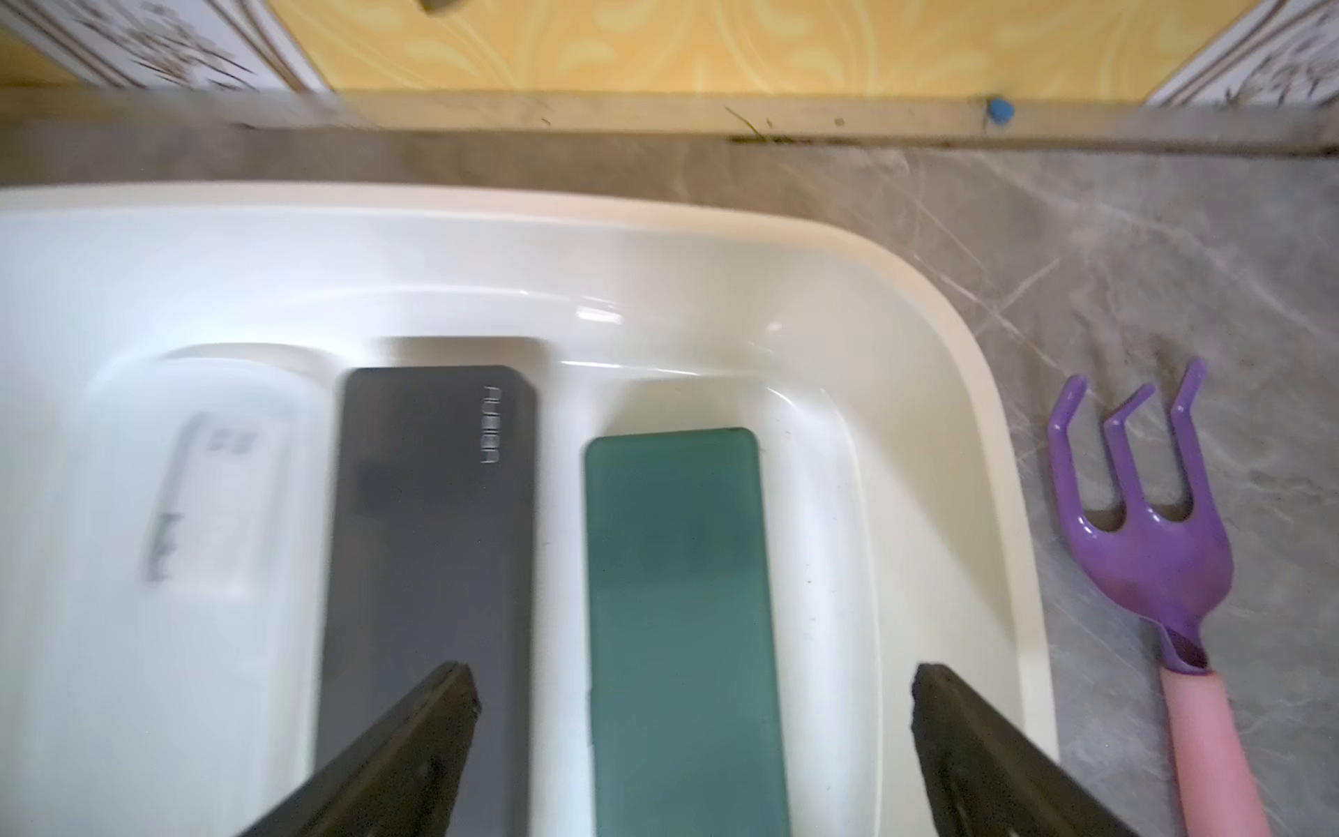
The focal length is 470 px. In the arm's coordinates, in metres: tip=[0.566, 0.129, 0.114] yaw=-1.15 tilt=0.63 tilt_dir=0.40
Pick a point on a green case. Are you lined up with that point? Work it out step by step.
Green case: at (685, 710)
Going straight down, the gripper lands at: (677, 606)
Gap right in the image ≈ 0.004 m
Gap up in the image ≈ -0.033 m
Image right, in the arm's axes = (cos(yaw), sin(yaw)) = (cos(-1.15), sin(-1.15)) = (0.408, -0.913)
Image up, in the arm's axes = (-sin(yaw), cos(yaw)) = (0.913, 0.408)
Move = gap right × image right + gap up × image up = 0.004 × (0.408, -0.913) + (-0.033) × (0.913, 0.408) = (-0.028, -0.017) m
Target = tip + move = (0.566, 0.129) + (-0.028, -0.017) = (0.538, 0.112) m
Distance to move = √((-0.028)² + (-0.017)²) = 0.033 m
Lined up (within 0.02 m)? 0.033 ≥ 0.02, so no
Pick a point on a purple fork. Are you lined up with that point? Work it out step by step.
Purple fork: at (1160, 565)
Going straight down, the gripper lands at: (677, 606)
Gap right in the image ≈ 0.207 m
Gap up in the image ≈ 0.014 m
Image right, in the arm's axes = (cos(yaw), sin(yaw)) = (cos(-1.15), sin(-1.15)) = (0.408, -0.913)
Image up, in the arm's axes = (-sin(yaw), cos(yaw)) = (0.913, 0.408)
Move = gap right × image right + gap up × image up = 0.207 × (0.408, -0.913) + 0.014 × (0.913, 0.408) = (0.097, -0.183) m
Target = tip + move = (0.566, 0.129) + (0.097, -0.183) = (0.663, -0.054) m
Distance to move = √(0.097² + (-0.183)²) = 0.207 m
Lined up (within 0.02 m)? 0.207 ≥ 0.02, so no
